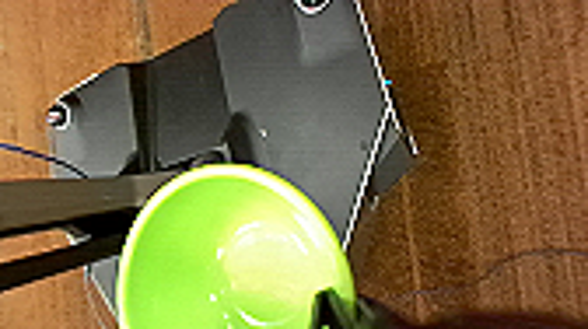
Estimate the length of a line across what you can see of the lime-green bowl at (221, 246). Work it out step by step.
Real size ≈ 10.0 cm
Edges: (124, 246), (337, 246)
Size in pixels = 337 - 124 = 213 px
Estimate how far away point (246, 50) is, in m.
0.482
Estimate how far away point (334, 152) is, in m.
0.412
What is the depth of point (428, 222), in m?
0.657
